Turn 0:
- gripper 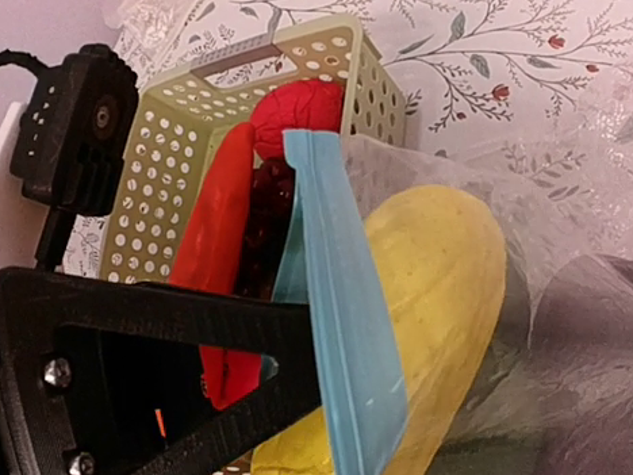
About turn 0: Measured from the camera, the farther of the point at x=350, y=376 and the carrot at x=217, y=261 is the carrot at x=217, y=261.
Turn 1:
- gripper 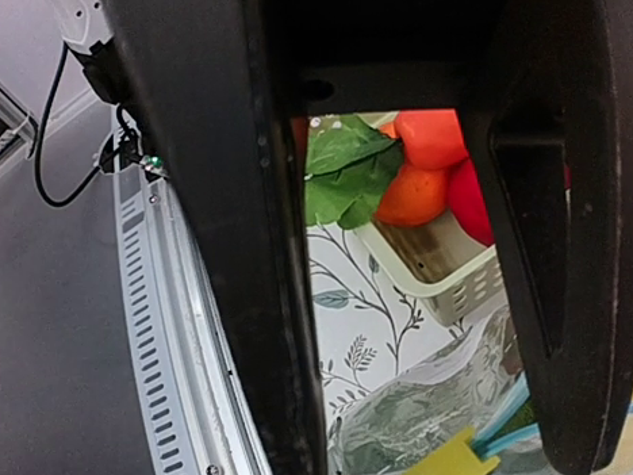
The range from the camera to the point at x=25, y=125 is 63.4 centimetres.
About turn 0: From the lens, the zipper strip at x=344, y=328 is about 9.0 centimetres away.
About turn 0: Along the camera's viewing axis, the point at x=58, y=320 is 8.6 centimetres out.
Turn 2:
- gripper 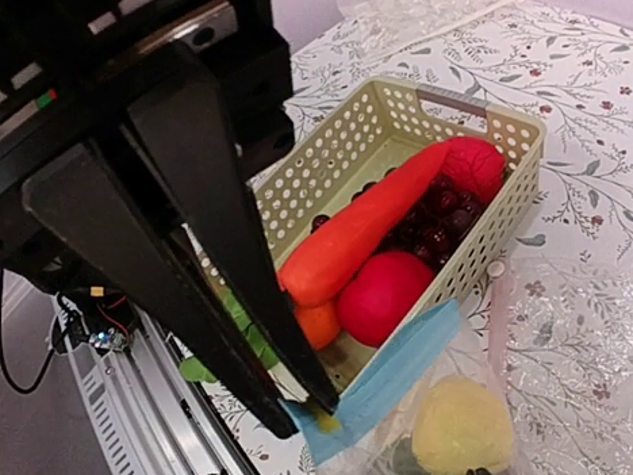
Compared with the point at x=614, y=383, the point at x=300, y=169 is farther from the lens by 17.4 centimetres.
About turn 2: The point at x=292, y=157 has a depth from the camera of 44.6 centimetres.
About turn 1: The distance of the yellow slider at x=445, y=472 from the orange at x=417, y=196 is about 23.3 centimetres.
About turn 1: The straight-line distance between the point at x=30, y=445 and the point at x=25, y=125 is 50.9 centimetres.
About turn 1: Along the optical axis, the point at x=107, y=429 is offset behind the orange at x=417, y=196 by 5.7 centimetres.
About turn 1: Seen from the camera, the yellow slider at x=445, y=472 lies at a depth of 6.0 centimetres.
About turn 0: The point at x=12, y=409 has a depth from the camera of 7.9 centimetres.
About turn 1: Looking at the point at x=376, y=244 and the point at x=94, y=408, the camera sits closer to the point at x=376, y=244.
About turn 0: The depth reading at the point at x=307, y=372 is 9.4 centimetres.
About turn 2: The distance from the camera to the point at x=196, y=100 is 8.9 centimetres.
